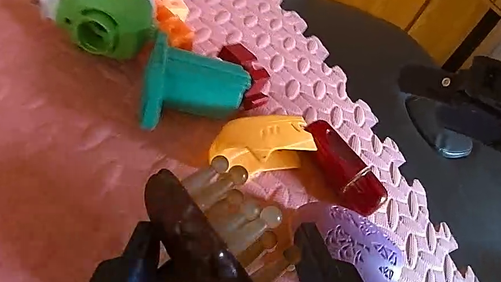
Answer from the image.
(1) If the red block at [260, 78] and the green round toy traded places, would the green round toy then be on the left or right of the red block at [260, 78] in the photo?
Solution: Right
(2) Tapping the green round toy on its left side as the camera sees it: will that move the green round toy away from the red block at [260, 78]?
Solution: No
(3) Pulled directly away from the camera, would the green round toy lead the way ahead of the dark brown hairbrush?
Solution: Yes
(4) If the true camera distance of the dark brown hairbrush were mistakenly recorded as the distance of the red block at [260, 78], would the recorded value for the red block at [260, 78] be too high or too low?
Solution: Too low
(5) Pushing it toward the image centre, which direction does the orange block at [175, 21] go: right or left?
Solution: Right
